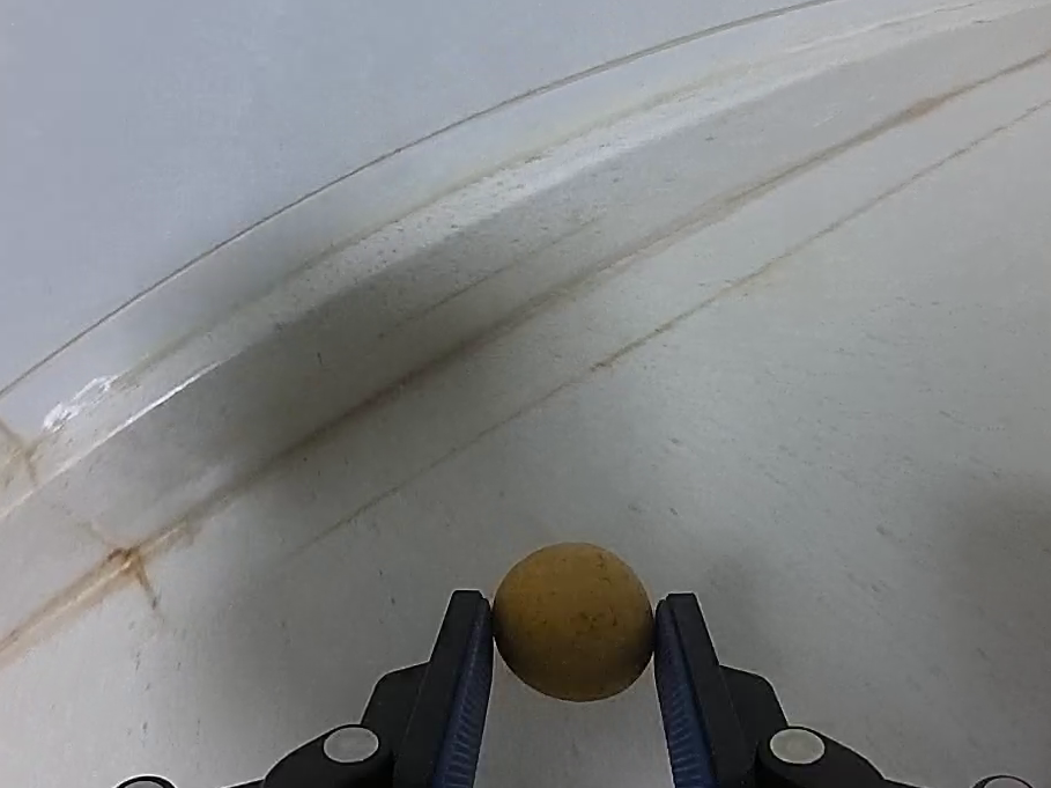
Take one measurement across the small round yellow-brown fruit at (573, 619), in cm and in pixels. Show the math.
Real span ≈ 2.8 cm
Endpoints: (573, 543), (573, 701)
Span in pixels = 701 - 543 = 158 px
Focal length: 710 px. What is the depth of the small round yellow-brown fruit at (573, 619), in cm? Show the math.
Depth = focal length · real span / span in pixels = 710 · 2.8 / 158 = 12.6 cm
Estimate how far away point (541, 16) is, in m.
0.155
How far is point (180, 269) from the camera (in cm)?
14.6
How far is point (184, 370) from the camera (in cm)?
15.8
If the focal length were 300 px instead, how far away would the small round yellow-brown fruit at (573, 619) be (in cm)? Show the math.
Depth = focal length · real span / span in pixels = 300 · 2.8 / 158 = 5.3 cm
